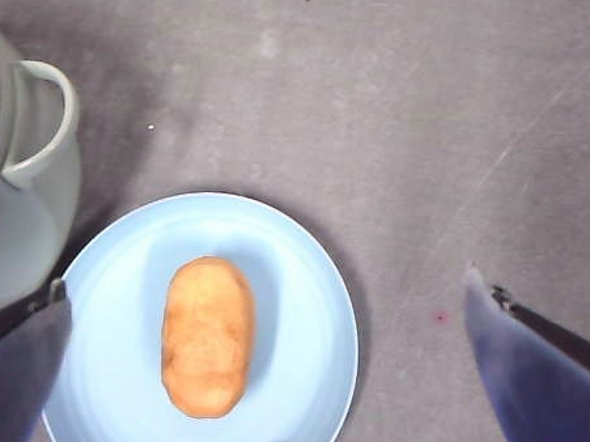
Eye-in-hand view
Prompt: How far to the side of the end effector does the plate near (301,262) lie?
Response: Close to 2 cm right.

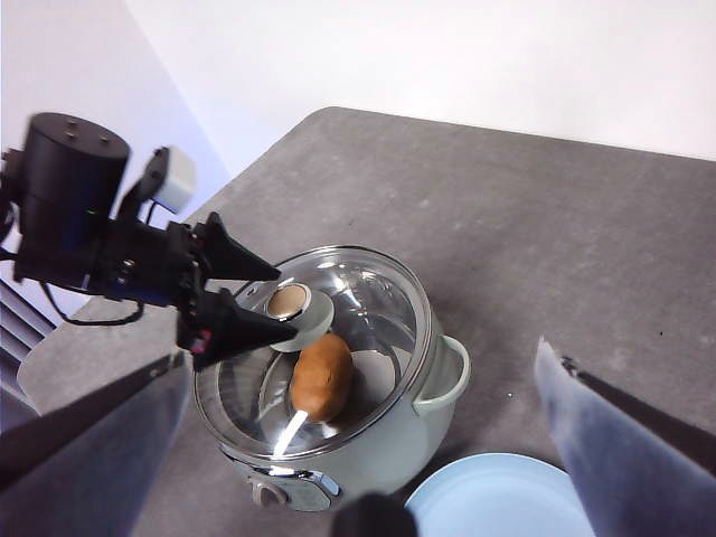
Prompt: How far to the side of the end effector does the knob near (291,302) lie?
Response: Close to 7 cm left.

